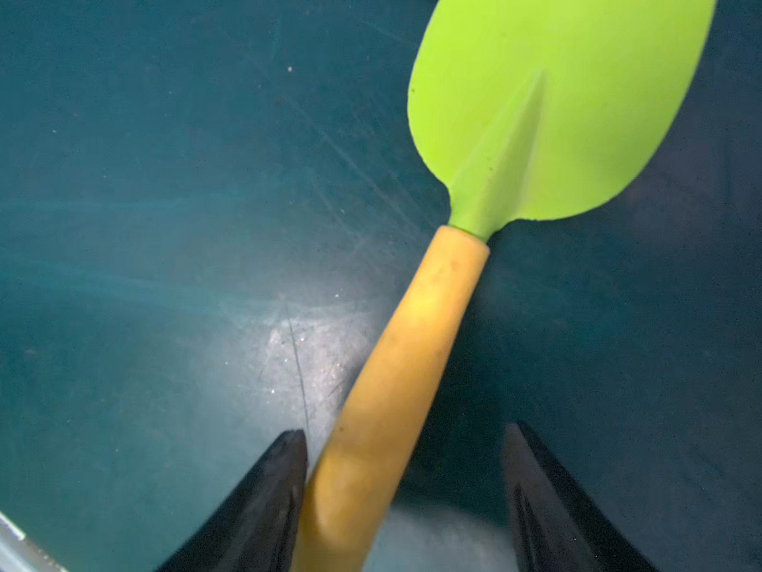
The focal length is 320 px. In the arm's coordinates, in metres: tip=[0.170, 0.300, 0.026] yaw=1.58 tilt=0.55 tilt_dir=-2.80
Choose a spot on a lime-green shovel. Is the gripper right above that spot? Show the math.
Lime-green shovel: at (549, 86)
Where the gripper would land: (406, 459)
Error right in the image ≈ 0.041 m
Error up in the image ≈ 0.099 m
Image right, in the arm's axes = (cos(yaw), sin(yaw)) = (cos(1.58), sin(1.58)) = (-0.009, 1.000)
Image up, in the arm's axes = (-sin(yaw), cos(yaw)) = (-1.000, -0.009)
Move = error right * image right + error up * image up = 0.041 * (-0.009, 1.000) + 0.099 * (-1.000, -0.009) = (-0.099, 0.040) m
New position = tip + move = (0.170, 0.300) + (-0.099, 0.040) = (0.071, 0.340) m
Length of the move = sqrt((-0.099)^2 + 0.040^2) = 0.107 m
Lined up (within 0.02 m)? 0.107 >= 0.02, so no
